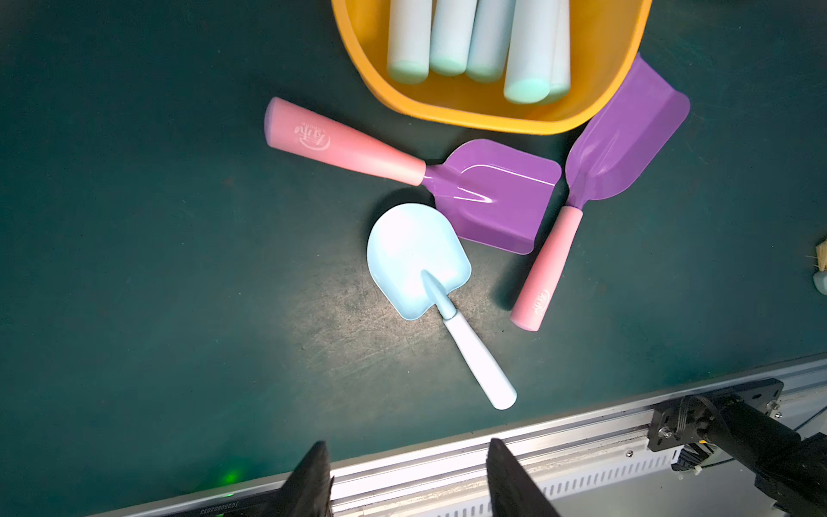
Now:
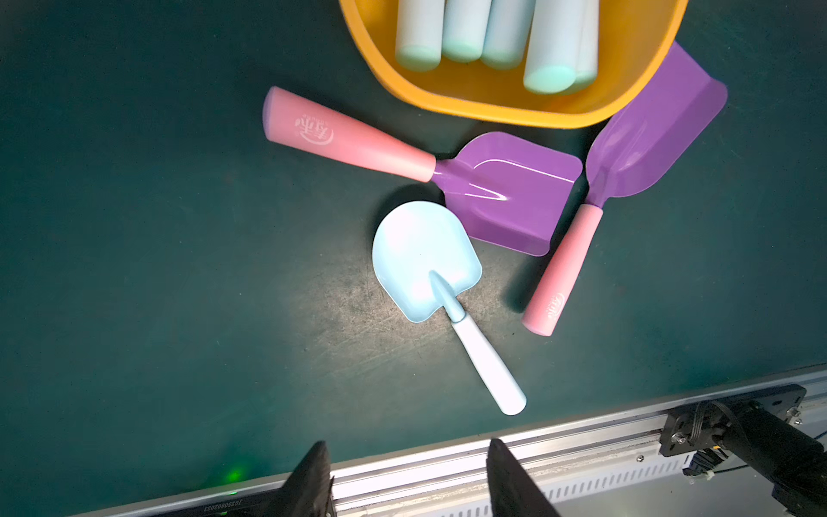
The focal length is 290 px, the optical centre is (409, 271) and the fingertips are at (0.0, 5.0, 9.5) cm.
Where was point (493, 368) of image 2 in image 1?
[484, 364]
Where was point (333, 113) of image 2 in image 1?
[330, 122]
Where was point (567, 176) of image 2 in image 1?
[548, 180]
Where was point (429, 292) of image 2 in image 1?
[421, 291]
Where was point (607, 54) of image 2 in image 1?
[578, 69]
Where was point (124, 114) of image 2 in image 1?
[130, 122]
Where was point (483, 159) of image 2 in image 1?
[470, 164]
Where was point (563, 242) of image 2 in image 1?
[546, 242]
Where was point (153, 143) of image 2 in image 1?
[158, 148]
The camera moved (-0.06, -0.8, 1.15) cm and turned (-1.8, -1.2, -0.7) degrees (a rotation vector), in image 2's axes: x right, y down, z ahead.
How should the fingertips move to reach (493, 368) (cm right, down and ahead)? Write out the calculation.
Same point in image 1: (484, 364)
Lens distortion: small
Corrected for the turn = (484, 364) rotated by (1.8, 1.2, 0.7) degrees = (489, 355)
Parallax in y = 355 − 368 = -13 px
Pixels from centre = 355 − 271 = 84 px
Depth = (focal length × move down − pixels from centre × move ahead) / parallax = (290 × (-0.8) − 84 × 1.15) / (-13) = (-232 − 96.6) / (-13) = -328.6 / (-13) = 25.3 cm
Right of the camera ≈ 7.3 cm
Down from the camera ≈ 7.9 cm
From the fingertips = (right, down, depth) − fingertips = (7.3, 7.9, 25.3) − (0.0, 5.0, 9.5) = (7.3, 2.9, 15.8) cm
Between the fingers? no
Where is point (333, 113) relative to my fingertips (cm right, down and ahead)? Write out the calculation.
Same point in image 1: (330, 122)
Lens distortion: small
Corrected for the turn = (330, 122) rotated by (1.8, 1.2, 0.7) degrees = (337, 110)
Parallax in x = 337 − 333 = 4 px, too small to triangulate
Depth ≈ 16.6 cm
Right of the camera ≈ -4.4 cm
Down from the camera ≈ -8.5 cm
From the fingertips = (right, down, depth) − fingertips = (-4.4, -8.5, 16.6) − (0.0, 5.0, 9.5) = (-4.4, -13.5, 7.1) cm
Between the fingers? no
